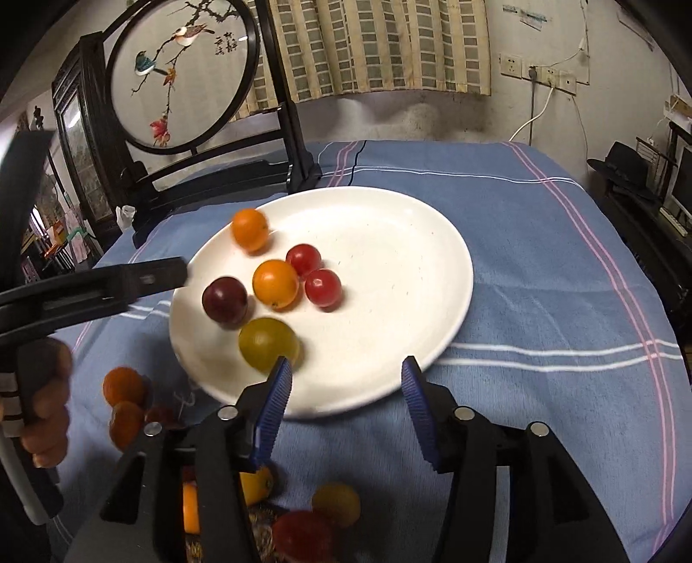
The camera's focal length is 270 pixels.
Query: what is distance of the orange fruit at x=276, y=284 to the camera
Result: 20 cm, roughly.
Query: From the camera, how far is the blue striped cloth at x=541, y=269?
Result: Somewhere near 21 cm.
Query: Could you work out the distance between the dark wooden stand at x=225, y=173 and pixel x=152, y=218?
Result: Around 22 cm, point to point.
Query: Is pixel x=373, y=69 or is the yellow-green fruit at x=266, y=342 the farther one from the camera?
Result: Pixel x=373, y=69, it's more distant.
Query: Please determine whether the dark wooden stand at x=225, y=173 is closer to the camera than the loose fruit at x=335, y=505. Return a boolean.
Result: False
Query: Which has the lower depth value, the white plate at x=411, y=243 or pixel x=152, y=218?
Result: That would be the white plate at x=411, y=243.
